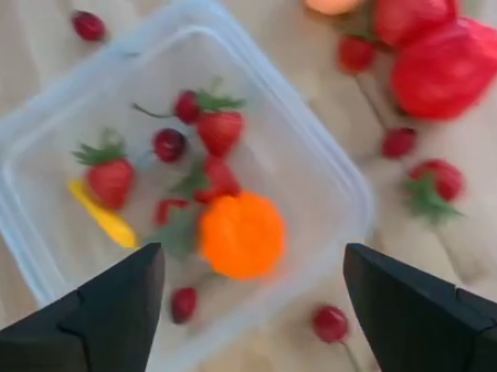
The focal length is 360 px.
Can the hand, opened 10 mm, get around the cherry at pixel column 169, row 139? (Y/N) N.
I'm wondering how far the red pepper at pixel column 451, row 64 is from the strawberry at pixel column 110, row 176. Going straight from the strawberry at pixel column 110, row 176 to the red pepper at pixel column 451, row 64 covers 215 mm.
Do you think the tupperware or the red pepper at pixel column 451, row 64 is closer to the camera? Of the tupperware and the red pepper at pixel column 451, row 64, the one in front from the camera's view is the red pepper.
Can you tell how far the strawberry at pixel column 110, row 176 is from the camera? The depth of the strawberry at pixel column 110, row 176 is 232 mm.
